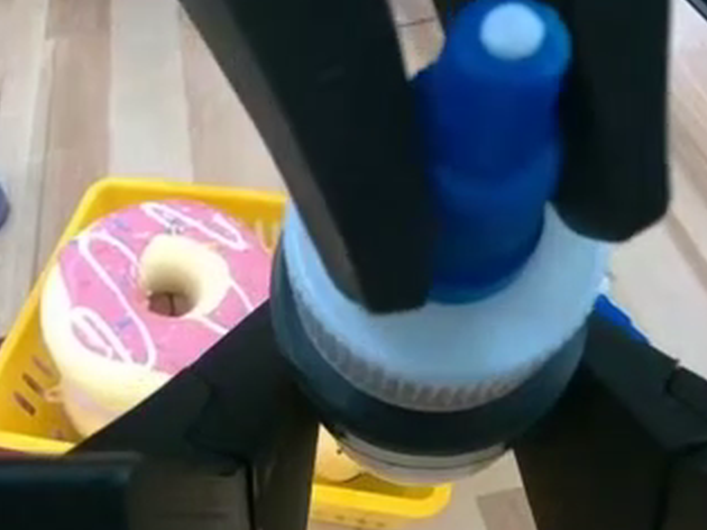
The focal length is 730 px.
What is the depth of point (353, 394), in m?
0.07
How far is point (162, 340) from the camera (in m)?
0.23
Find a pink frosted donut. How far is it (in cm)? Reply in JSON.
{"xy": [122, 349], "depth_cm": 22.7}
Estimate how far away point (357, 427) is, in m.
0.07
